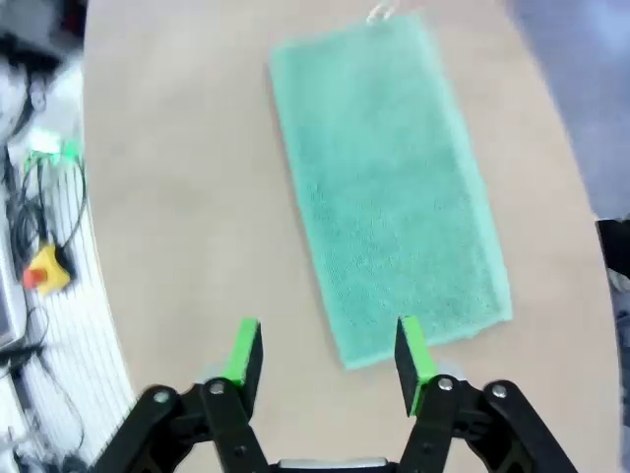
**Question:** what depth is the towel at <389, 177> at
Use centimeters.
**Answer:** 35.2 centimeters

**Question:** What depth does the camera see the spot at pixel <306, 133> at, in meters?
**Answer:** 0.369 meters

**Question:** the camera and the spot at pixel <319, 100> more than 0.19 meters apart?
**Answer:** yes

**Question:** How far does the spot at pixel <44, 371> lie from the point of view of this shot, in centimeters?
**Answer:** 61.5 centimeters

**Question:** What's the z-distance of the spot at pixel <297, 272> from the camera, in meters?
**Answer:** 0.369 meters

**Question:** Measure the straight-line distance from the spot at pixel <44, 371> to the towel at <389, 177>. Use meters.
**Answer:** 0.829 meters

